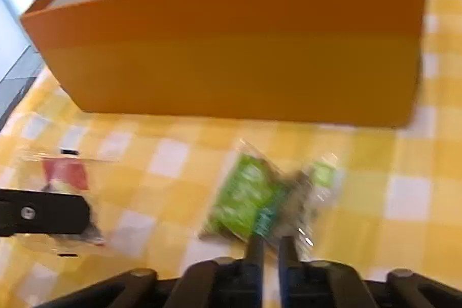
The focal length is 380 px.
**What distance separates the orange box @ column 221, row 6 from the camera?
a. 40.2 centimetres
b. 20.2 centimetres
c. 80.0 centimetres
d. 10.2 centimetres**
b

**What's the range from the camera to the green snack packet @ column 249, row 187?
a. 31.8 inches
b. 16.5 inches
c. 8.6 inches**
c

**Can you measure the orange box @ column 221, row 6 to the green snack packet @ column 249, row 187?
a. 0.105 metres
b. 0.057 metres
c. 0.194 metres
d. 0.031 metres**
a

